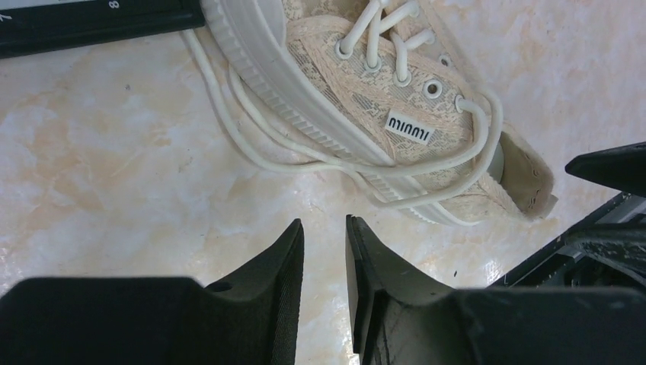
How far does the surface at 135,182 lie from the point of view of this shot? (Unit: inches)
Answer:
6.4 in.
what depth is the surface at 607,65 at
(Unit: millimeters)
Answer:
367 mm.
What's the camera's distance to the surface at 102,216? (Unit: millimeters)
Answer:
159 mm.
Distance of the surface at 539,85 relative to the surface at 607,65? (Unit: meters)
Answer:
0.131 m.
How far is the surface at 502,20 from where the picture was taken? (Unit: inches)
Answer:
10.7 in.
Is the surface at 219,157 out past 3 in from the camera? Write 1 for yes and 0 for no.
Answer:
1
